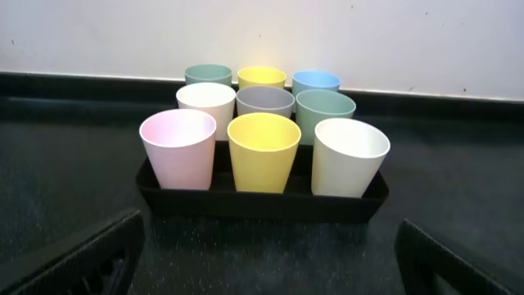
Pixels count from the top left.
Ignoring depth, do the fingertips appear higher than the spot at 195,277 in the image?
Yes
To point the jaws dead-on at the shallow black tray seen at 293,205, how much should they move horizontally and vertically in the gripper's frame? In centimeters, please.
Right: 2.9 centimeters; down: 10.1 centimeters
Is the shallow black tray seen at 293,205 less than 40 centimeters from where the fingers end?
Yes
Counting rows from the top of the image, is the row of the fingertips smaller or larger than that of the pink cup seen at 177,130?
Larger
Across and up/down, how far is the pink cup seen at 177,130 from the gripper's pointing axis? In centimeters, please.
Left: 10.1 centimeters; down: 4.1 centimeters
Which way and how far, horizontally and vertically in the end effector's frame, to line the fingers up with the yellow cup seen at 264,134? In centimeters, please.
Left: 0.4 centimeters; down: 5.0 centimeters
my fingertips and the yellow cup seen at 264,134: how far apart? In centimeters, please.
Approximately 21.9 centimeters
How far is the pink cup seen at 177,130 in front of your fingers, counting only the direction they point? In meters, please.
Approximately 0.197 meters
